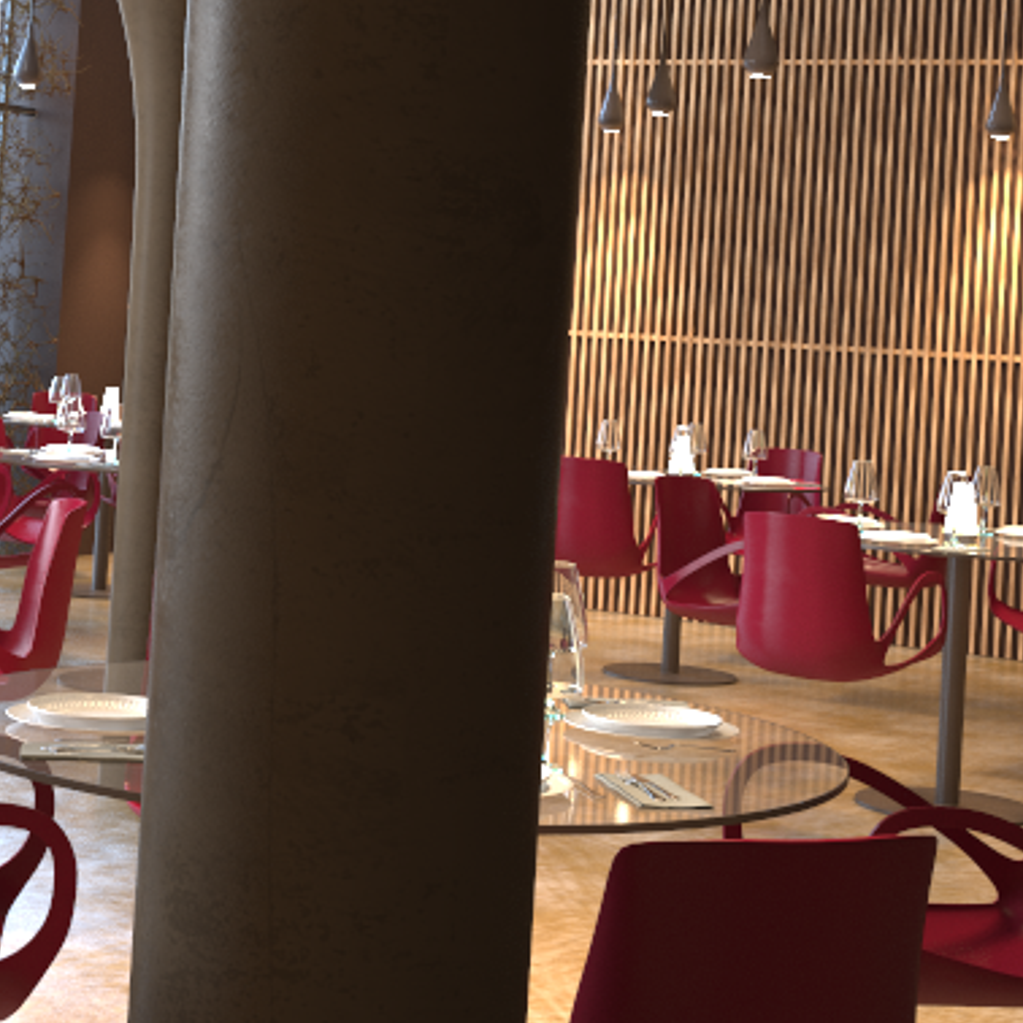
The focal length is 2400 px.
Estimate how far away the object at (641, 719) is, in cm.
453.0
